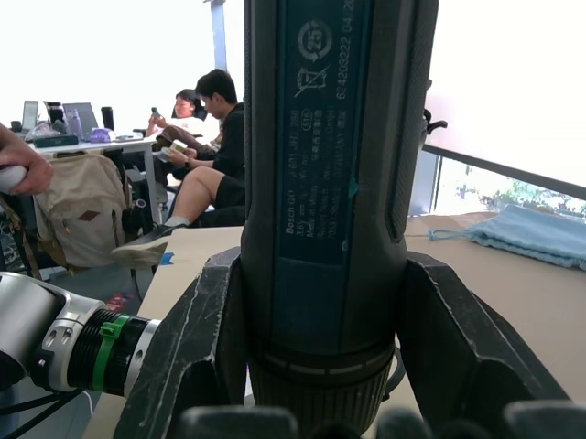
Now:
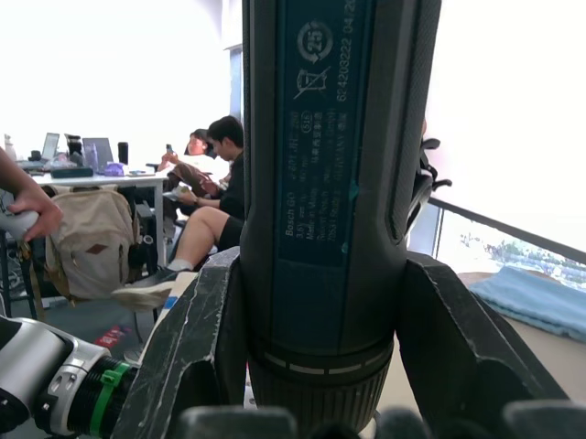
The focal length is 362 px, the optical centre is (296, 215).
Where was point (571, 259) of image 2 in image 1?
[577, 197]
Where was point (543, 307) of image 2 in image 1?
[551, 242]
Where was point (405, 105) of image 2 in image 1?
on the gripper
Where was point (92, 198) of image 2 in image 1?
[79, 164]
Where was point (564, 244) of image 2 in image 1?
[570, 183]
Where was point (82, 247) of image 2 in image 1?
[74, 214]
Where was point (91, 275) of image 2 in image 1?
[86, 243]
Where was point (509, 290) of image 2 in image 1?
[516, 227]
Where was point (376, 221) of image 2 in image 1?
on the gripper
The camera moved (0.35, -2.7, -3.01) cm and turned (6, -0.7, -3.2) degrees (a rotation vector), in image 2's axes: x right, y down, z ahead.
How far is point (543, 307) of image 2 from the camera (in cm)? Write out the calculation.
Match in image 1: (551, 242)
Lens distortion: small
Without the rotation = (551, 242) rotated by (-6, 0.7, 3.2) degrees = (559, 296)
Shift in x = 559 - 543 = 16 px
Pixels from centre = 559 - 296 = 263 px
Depth = (focal length × move right - pixels from centre × move ahead) / shift = (362 × 0.35 - 263 × (-3.01)) / 16 = (126.7 - (-791.63)) / 16 = 918.33 / 16 = 57.4 cm
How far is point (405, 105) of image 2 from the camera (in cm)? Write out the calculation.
Match in image 1: it moves with the camera, so can't triangulate
Estimated depth ≈ 6.2 cm
